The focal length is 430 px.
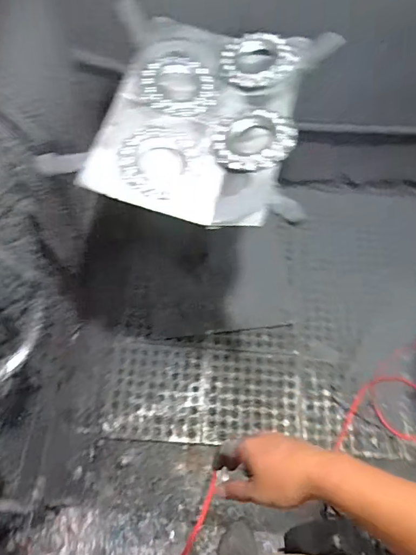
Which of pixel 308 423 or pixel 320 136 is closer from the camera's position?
pixel 308 423

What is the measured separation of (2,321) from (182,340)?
68.3 centimetres

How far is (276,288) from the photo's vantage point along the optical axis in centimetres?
156.7

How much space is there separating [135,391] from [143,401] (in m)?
0.042

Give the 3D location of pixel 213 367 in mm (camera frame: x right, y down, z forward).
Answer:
(17, 295, 1422)

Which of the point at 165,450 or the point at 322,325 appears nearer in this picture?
the point at 165,450

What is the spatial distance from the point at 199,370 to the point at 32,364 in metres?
0.540

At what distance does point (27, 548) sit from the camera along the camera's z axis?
1185mm

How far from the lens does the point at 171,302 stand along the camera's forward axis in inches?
58.02

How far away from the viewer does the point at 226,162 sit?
2.869ft

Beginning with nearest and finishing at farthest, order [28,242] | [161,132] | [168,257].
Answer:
[161,132] < [28,242] < [168,257]

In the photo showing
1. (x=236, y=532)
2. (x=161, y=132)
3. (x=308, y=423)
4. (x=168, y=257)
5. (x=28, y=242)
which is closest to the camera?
(x=161, y=132)

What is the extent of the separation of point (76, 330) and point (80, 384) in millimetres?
174

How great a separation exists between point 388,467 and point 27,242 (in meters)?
1.192

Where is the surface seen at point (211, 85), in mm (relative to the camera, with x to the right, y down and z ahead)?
(8, -429, 968)

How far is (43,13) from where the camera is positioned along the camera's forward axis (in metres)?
1.033

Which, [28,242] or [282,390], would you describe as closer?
[28,242]

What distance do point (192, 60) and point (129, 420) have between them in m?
1.028

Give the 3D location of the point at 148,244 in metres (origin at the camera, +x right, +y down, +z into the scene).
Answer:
(-0.207, -0.113, 1.499)

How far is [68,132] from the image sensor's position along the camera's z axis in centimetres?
118.6

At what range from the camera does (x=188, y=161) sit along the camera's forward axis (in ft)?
2.883

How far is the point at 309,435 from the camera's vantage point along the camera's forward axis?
1.325 metres

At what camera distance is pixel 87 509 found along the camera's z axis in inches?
49.19
